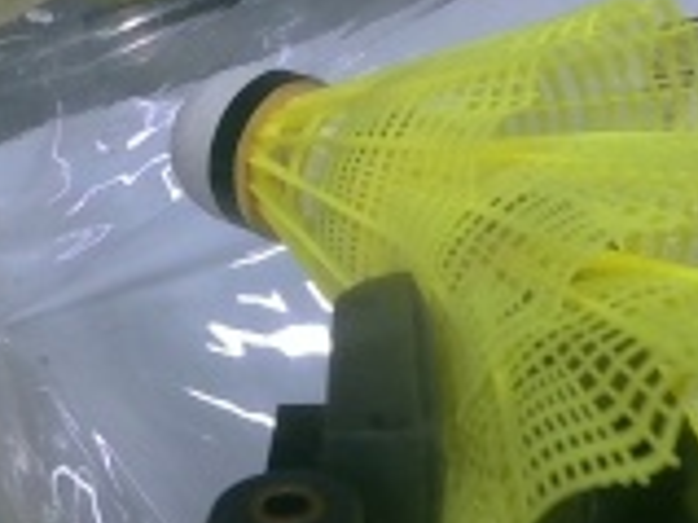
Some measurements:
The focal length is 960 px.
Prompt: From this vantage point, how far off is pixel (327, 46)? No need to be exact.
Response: Roughly 0.35 m.

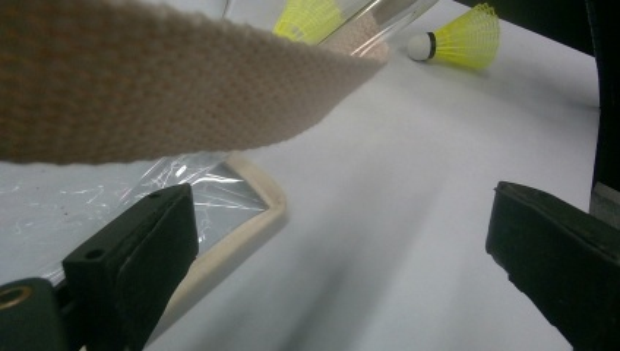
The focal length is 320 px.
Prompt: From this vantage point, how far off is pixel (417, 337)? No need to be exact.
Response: Roughly 0.14 m.

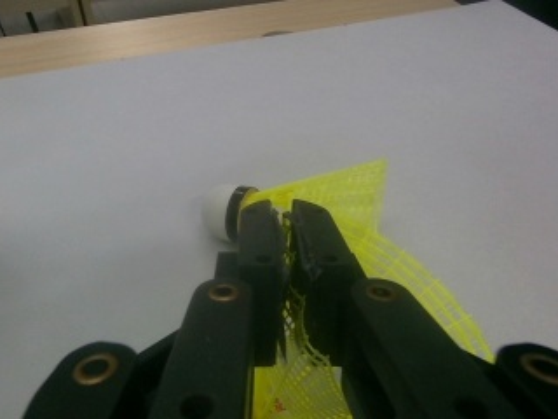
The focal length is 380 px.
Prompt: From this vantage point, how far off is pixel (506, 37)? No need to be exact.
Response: Roughly 0.37 m.

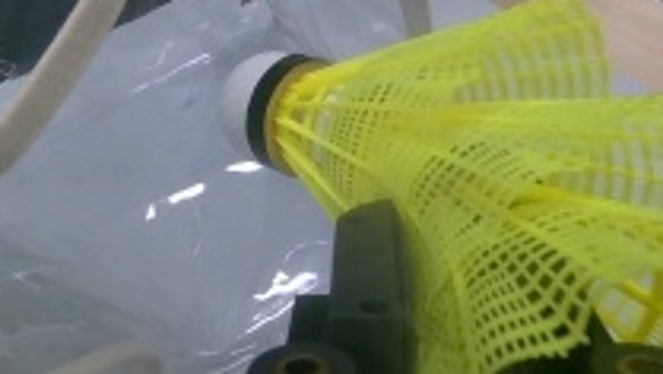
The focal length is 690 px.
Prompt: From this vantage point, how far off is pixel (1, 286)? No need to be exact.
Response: Roughly 0.34 m.

